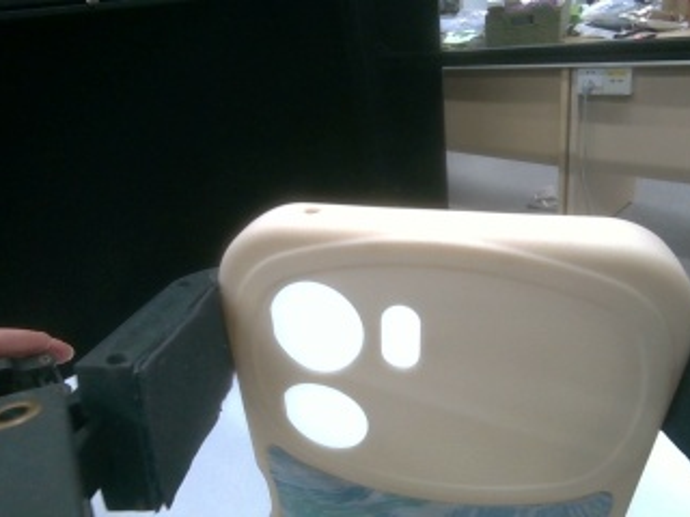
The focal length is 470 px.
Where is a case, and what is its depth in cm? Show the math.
Pixel: (488, 324)
Edges: (236, 359), (688, 359)
Size in pixels = 688 - 236 = 452 px
Actual size ≈ 7.5 cm
Depth = focal length × actual size / size in pixels = 470 × 7.5 / 452 = 7.8 cm
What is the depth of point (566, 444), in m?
0.077
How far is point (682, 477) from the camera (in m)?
0.284
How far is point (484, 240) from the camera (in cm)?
6.7
